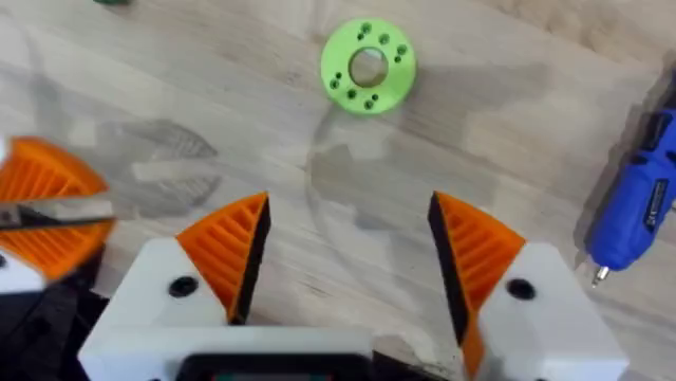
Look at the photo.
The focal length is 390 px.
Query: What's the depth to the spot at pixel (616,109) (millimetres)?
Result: 369
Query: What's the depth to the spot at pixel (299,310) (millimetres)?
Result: 443
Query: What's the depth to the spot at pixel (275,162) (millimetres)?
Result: 407
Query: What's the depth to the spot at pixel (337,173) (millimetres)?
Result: 404
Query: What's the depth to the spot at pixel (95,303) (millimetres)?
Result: 459
